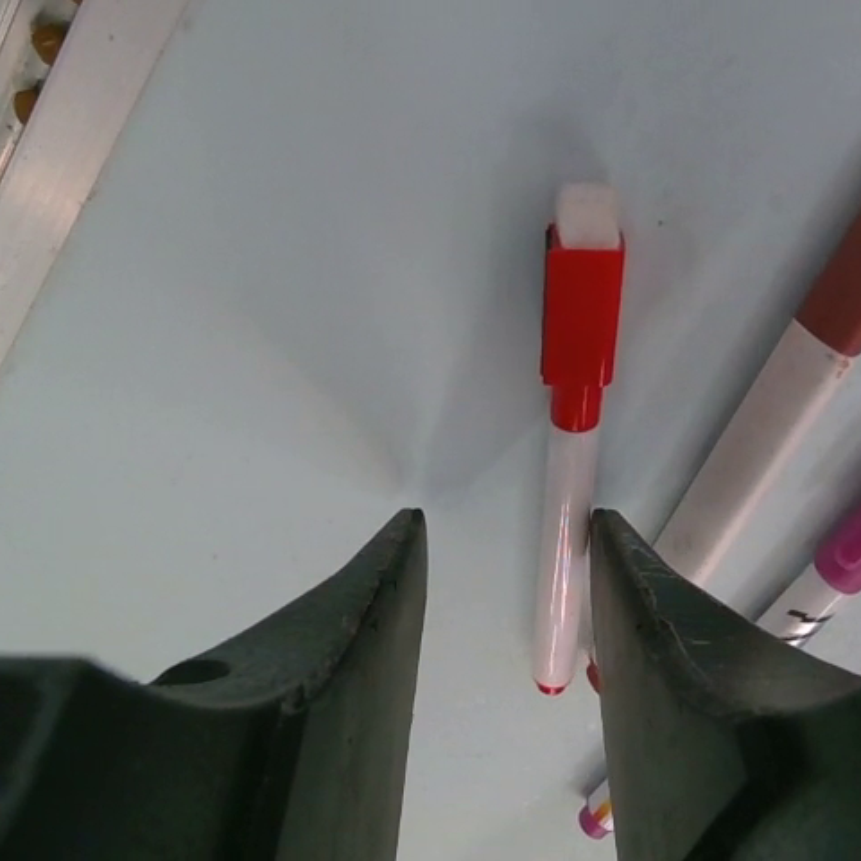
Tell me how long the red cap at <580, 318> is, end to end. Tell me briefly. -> The physical length of the red cap at <580, 318> comes to roughly 40 millimeters.
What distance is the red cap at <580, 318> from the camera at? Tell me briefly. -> In this image, the depth of the red cap at <580, 318> is roughly 121 millimeters.
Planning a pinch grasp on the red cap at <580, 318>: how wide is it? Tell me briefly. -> In reality, the red cap at <580, 318> is 12 millimeters wide.
